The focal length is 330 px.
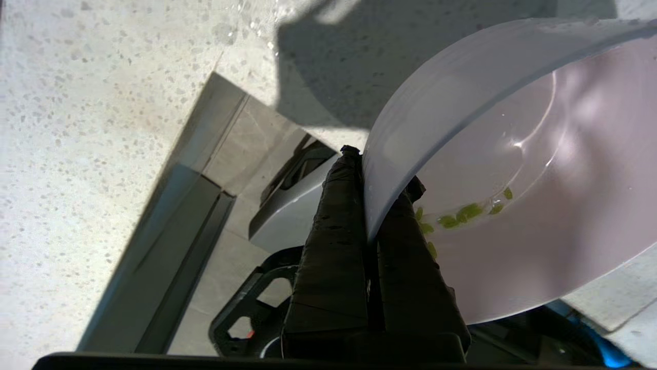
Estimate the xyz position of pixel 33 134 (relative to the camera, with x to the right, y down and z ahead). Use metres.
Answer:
(-0.183, -0.033, 0.204)

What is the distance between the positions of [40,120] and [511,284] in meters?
0.28

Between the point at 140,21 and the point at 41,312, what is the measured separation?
0.961 ft

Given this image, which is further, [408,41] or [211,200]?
[211,200]

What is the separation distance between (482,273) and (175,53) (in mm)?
197

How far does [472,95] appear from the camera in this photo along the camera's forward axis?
8.5 cm

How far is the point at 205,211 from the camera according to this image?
3.818ft

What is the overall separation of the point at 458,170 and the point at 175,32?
6.28 inches

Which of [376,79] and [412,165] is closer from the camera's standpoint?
[412,165]

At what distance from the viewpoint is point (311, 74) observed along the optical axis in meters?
0.18

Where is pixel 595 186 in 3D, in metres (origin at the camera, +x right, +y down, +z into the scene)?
(0.118, 0.000, 0.148)

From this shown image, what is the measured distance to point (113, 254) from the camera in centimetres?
26.0

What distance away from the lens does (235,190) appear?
118.3cm

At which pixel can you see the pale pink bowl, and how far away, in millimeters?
(539, 179), 163 millimeters

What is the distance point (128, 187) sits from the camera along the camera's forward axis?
8.87 inches

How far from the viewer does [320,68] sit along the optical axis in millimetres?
178

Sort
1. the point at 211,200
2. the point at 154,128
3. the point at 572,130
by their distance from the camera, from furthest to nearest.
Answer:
the point at 211,200, the point at 154,128, the point at 572,130

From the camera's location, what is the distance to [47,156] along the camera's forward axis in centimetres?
21.3
